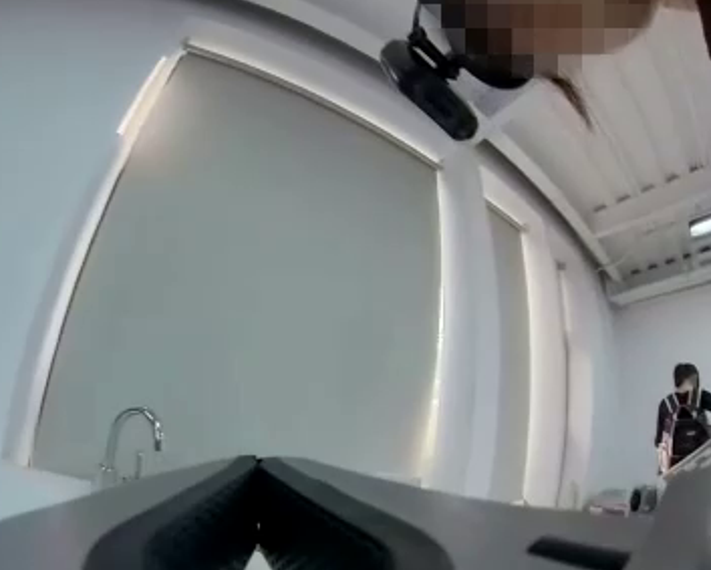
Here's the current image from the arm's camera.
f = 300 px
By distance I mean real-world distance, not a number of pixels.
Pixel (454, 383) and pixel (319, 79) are 1.6 meters apart.
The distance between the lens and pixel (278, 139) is 1.2 meters.
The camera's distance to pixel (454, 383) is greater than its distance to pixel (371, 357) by 0.2 meters.
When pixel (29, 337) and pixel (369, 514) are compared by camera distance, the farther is pixel (29, 337).
